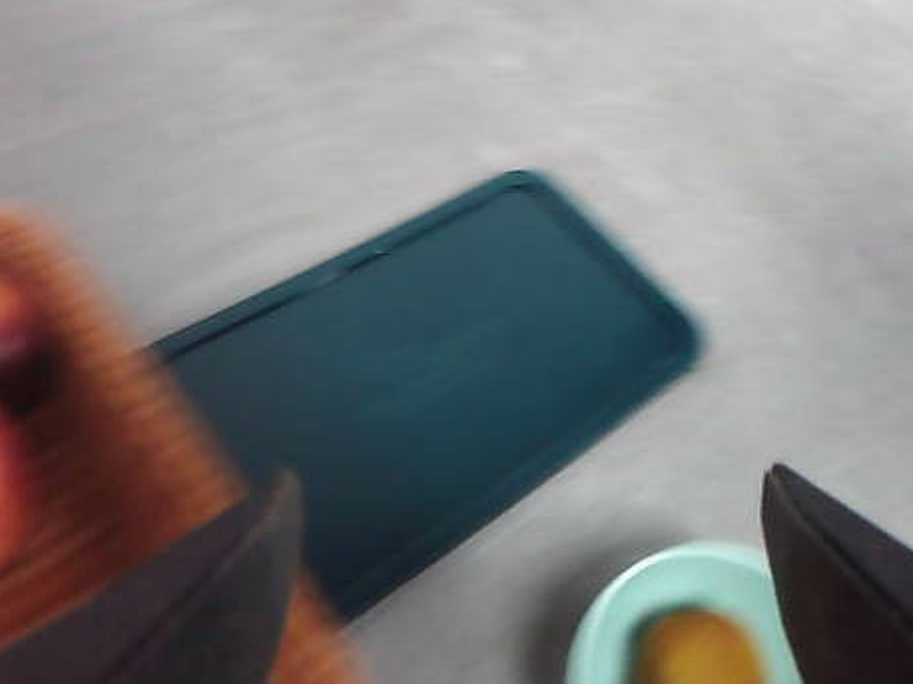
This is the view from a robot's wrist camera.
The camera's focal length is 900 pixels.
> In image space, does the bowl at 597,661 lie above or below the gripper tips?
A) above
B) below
B
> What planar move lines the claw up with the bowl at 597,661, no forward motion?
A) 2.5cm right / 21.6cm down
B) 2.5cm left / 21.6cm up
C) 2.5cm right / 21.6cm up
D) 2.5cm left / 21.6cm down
A
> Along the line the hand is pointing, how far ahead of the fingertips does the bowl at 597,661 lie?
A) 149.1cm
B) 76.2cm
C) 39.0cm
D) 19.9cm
D
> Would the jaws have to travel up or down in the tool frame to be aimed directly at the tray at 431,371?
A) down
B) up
A
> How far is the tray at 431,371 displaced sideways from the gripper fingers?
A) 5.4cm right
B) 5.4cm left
B
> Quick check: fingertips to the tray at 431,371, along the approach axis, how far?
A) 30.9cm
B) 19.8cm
A
